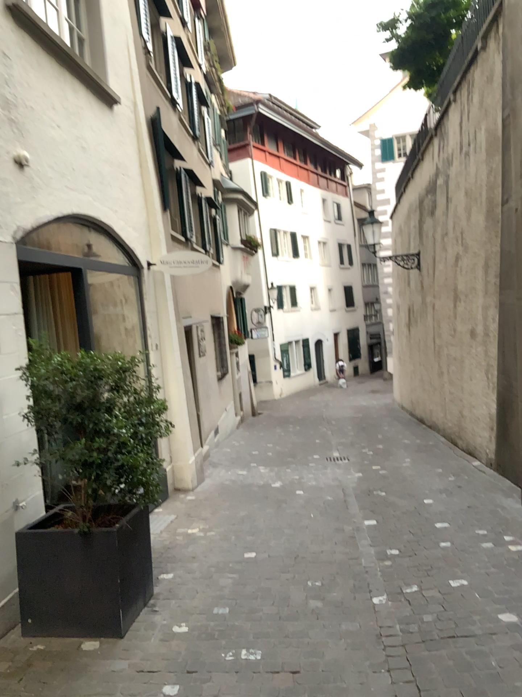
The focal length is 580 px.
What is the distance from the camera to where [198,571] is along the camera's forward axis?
13.5ft

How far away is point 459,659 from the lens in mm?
2785

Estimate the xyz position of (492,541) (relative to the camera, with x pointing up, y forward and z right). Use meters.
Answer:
(-1.44, 4.30, 1.70)

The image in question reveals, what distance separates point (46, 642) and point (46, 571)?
372mm

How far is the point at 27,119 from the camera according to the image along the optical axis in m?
4.09

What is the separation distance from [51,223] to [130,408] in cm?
173

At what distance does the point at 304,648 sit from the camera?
9.91 ft

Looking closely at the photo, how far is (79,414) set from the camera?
11.0 ft

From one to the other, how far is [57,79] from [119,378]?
8.95ft

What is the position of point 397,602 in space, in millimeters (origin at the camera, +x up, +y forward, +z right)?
(-1520, 3480, 804)

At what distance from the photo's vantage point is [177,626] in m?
3.32

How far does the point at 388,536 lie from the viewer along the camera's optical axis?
4.64 metres

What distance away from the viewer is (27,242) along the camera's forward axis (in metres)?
4.02

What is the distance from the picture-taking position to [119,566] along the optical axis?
340 cm

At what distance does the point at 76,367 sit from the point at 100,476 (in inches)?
24.8

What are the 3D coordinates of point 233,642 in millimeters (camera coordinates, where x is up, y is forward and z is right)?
(-1577, 3113, -151)
